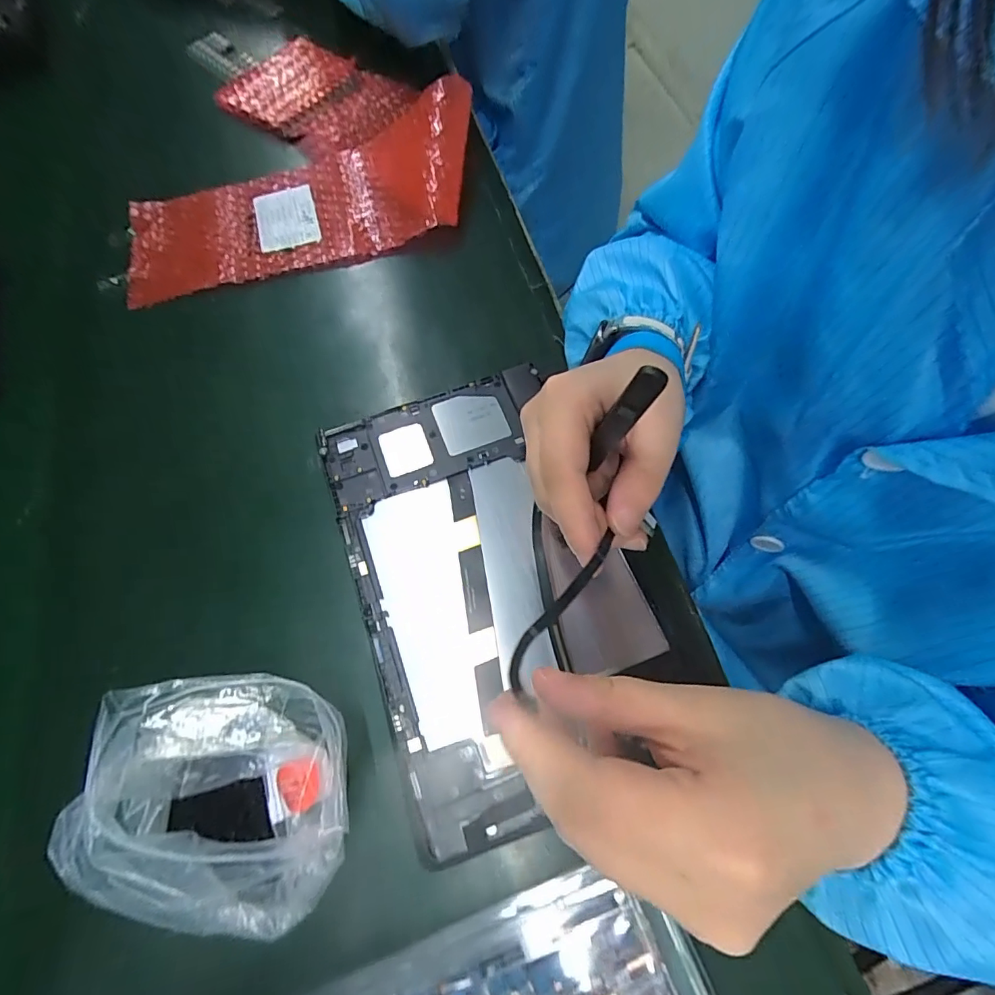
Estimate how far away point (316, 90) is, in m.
0.47
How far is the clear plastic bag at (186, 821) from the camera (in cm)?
21.5
